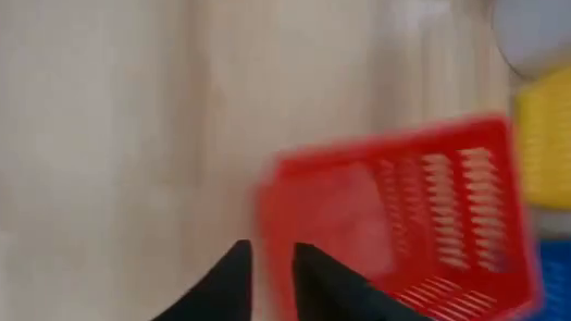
Operator: Turning the camera which way, right or left, would succeed in moving the yellow basket located at (555, 101) toward the centre of the frame?
Robot: right
Operator: Which way should the camera turn, left or right, for the yellow basket located at (555, 101) to leave the frame before whatever is at the centre of the current view does?
Robot: left
